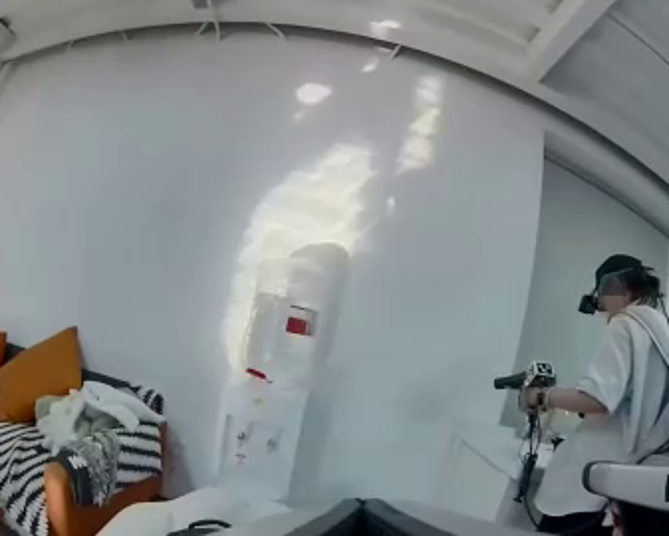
measured depth of the surface at (x=153, y=177) (meters)	1.5
the surface at (x=376, y=185) distance to camera (meters)	1.5
camera depth of the surface at (x=173, y=284) (meters)	1.3
camera range to the surface at (x=338, y=175) (meters)	1.5
the surface at (x=209, y=328) observed depth (meters)	1.3
lens-to-surface at (x=517, y=445) distance (meters)	1.0
